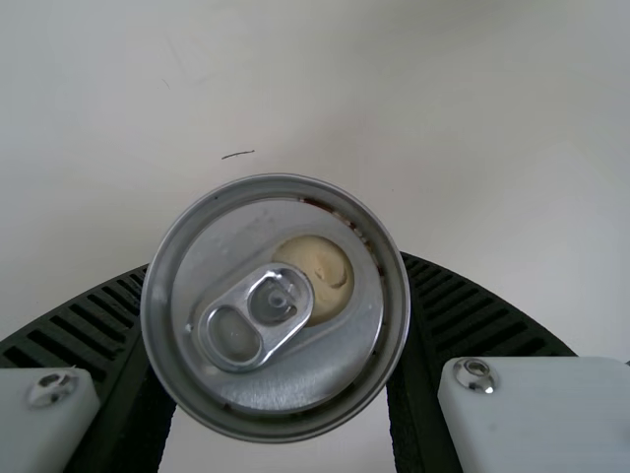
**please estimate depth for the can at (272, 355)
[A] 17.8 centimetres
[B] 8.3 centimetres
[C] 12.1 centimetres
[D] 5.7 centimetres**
B

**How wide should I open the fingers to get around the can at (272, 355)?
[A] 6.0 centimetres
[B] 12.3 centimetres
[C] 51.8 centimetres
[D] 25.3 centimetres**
A

